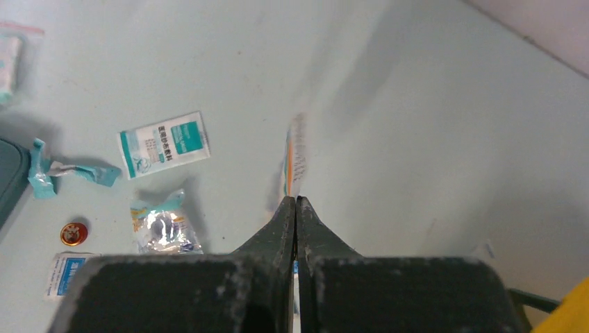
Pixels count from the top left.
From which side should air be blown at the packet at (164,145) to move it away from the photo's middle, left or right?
right
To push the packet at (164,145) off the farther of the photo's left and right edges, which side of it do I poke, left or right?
left
